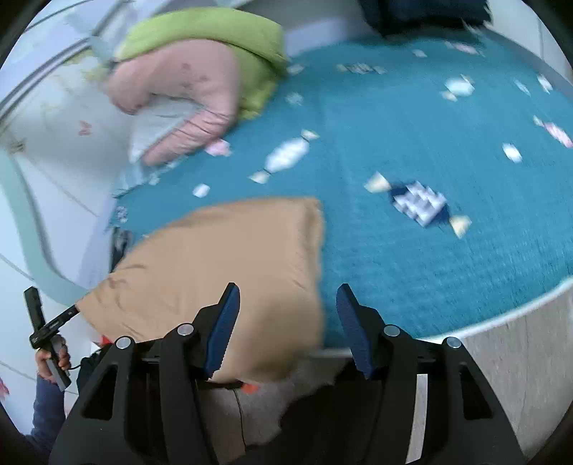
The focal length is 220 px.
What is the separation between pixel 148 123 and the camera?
60.5 centimetres

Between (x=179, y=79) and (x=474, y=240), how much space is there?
800 mm

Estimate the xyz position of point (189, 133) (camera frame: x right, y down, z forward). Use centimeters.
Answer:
(-31.7, -33.1, 62.2)

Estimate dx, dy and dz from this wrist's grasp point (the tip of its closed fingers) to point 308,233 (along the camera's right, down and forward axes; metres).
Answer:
(0.032, -0.039, 0.205)

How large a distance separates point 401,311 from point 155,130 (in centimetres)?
84.3

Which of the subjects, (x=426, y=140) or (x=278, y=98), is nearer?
(x=426, y=140)

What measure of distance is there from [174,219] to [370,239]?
51.0 cm

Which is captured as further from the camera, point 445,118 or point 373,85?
point 373,85

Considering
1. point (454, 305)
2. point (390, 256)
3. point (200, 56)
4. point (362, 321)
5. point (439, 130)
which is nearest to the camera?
point (362, 321)

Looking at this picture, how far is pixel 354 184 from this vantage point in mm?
358

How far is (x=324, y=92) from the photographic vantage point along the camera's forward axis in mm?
565

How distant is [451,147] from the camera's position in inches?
12.50

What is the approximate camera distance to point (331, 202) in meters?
0.367

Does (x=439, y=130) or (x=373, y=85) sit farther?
(x=373, y=85)

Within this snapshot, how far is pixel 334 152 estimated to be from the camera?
432 millimetres

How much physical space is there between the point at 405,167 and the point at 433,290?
0.216m

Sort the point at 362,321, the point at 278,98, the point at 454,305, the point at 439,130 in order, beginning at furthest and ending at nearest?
the point at 278,98 → the point at 439,130 → the point at 454,305 → the point at 362,321

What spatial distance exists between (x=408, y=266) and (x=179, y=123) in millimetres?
747

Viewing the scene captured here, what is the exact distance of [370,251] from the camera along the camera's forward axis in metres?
0.290

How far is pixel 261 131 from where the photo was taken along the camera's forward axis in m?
0.588

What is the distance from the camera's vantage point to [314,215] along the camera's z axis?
348 millimetres

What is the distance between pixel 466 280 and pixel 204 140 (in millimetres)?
756

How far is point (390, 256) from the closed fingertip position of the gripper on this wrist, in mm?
200

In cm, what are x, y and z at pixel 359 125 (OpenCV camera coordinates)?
(16.3, -24.9, 44.0)

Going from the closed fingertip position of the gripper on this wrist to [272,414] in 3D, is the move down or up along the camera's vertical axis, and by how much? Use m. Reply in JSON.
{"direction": "down", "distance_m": 0.611}

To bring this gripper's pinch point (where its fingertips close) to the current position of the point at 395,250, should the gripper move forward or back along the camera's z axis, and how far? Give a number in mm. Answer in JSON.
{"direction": "forward", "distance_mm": 146}

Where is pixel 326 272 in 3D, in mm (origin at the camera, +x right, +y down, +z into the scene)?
(55, 52, 304)
